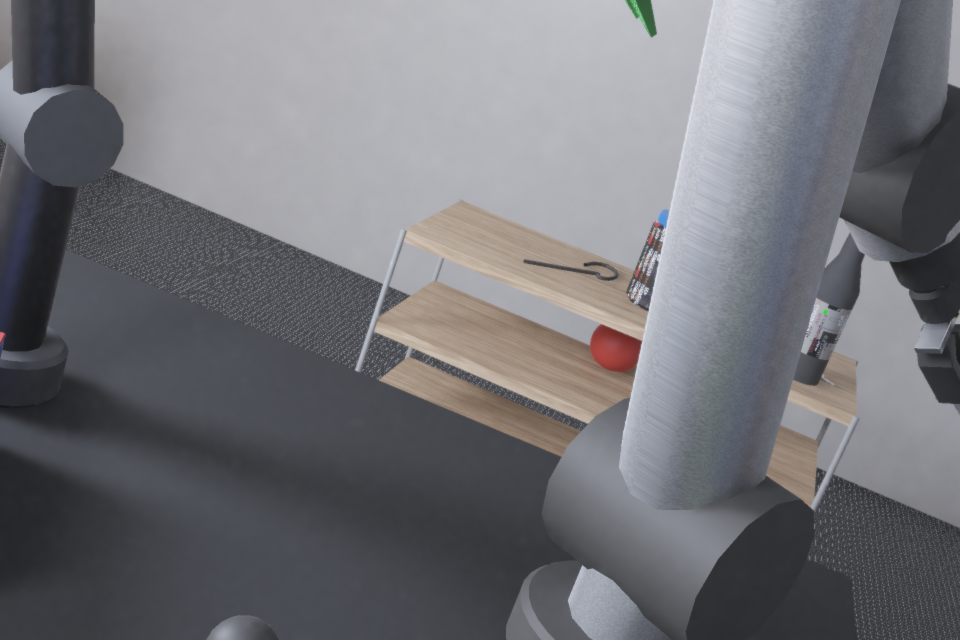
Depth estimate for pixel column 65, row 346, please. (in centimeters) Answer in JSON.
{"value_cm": 87.3}
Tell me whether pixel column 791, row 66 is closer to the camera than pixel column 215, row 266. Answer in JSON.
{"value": true}
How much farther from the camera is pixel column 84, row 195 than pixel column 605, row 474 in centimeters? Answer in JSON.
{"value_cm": 294.1}
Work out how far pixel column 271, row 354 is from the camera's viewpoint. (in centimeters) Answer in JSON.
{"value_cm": 106.0}
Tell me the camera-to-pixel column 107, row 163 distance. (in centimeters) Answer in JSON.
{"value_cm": 80.5}
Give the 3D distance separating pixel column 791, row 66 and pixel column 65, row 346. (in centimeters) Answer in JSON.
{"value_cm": 53.8}
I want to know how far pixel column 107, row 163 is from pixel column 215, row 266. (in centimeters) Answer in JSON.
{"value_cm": 272.7}
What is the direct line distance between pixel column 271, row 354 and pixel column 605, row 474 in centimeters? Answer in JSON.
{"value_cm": 41.8}
